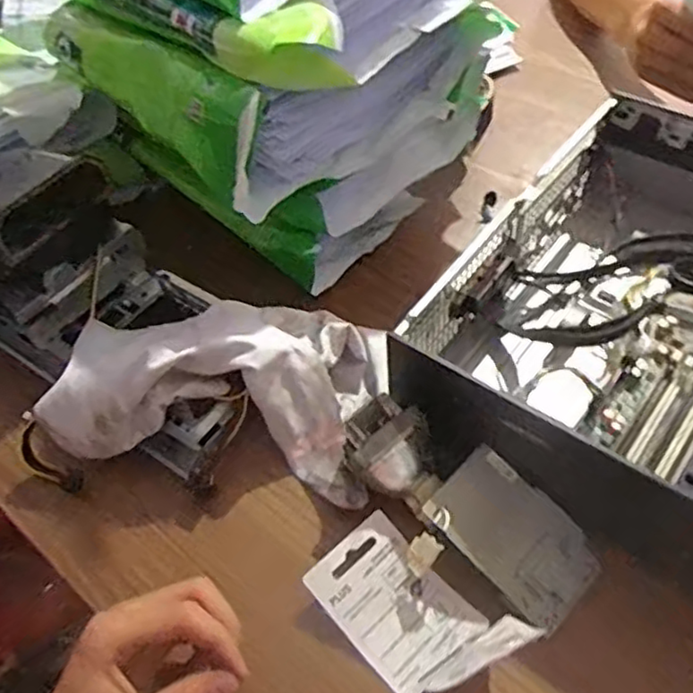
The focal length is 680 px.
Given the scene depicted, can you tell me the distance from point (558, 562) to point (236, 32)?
1.314ft

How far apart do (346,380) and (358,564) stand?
0.142 meters

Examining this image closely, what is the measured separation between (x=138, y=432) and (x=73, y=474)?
0.060m

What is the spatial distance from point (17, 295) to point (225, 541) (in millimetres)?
262

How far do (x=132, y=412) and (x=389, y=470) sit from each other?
187 mm

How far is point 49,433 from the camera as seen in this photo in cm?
50.3

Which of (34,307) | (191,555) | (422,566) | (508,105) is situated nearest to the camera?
(422,566)

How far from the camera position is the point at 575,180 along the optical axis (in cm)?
62.9

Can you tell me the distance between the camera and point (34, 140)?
0.602 meters

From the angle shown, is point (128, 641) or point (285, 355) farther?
point (285, 355)

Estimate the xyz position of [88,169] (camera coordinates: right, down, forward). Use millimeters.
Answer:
(-201, -138, 529)

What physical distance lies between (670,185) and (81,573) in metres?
0.579

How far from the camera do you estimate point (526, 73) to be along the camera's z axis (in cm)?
81.2

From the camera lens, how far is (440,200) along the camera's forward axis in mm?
664

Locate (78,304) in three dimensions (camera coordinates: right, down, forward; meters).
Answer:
(-0.229, -0.036, 0.581)

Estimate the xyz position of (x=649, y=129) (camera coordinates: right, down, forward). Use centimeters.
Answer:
(26.6, -19.1, 59.7)

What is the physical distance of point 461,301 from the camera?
20.29 inches

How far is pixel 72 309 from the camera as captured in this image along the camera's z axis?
1.903ft

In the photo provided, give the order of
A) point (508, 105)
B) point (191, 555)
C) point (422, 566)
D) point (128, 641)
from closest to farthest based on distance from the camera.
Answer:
point (128, 641) → point (422, 566) → point (191, 555) → point (508, 105)

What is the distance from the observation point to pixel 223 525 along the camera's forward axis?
0.489 metres

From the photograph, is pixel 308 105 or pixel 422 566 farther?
pixel 308 105

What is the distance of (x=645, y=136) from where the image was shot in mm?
601

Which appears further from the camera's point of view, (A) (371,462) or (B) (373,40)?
(B) (373,40)
